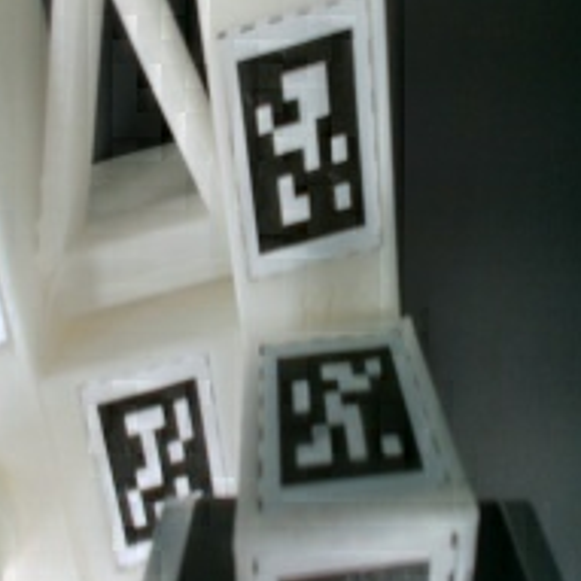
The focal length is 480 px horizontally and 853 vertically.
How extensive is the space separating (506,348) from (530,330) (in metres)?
0.011

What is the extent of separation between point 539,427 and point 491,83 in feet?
0.312

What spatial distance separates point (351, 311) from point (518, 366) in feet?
0.424

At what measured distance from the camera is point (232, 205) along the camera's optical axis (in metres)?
0.110

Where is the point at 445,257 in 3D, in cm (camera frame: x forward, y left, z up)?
(19.8, -6.5, 0.8)

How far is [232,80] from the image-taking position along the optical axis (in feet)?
0.340

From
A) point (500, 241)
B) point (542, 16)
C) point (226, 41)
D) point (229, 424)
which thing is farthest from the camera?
point (500, 241)

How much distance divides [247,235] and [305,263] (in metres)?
0.014

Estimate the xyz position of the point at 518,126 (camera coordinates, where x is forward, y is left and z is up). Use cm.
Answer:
(18.4, -8.9, 3.6)

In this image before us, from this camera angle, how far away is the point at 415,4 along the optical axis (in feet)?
0.574

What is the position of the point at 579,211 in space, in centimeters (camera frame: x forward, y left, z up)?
(19.2, -11.8, 1.8)

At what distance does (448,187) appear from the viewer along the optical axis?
0.191 m

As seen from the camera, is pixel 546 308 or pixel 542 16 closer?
pixel 542 16

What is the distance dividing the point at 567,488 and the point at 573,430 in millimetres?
18

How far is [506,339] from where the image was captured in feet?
0.676

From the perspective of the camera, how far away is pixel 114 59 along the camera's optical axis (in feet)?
0.592

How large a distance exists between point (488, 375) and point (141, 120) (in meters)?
0.157

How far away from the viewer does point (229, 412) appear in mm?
126

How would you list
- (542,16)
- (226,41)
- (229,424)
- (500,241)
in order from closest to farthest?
(226,41) < (229,424) < (542,16) < (500,241)

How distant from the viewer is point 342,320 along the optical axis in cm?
11.5

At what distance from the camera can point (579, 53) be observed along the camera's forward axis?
0.583 feet

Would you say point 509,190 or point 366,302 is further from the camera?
point 509,190

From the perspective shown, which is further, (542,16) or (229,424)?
(542,16)
